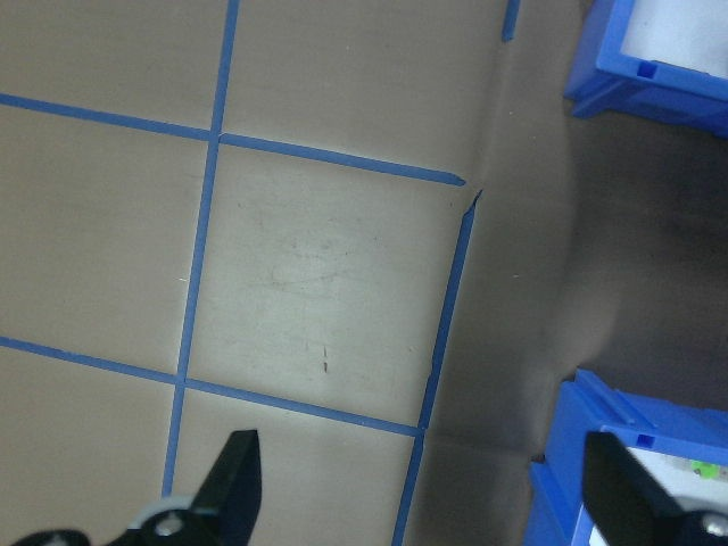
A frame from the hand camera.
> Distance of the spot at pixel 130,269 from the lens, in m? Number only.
0.505
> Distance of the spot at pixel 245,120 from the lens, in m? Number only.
0.476
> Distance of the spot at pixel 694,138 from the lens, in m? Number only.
0.438
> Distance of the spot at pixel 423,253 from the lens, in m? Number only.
0.474
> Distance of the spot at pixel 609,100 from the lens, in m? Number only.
0.391
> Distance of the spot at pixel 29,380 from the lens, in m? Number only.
0.532
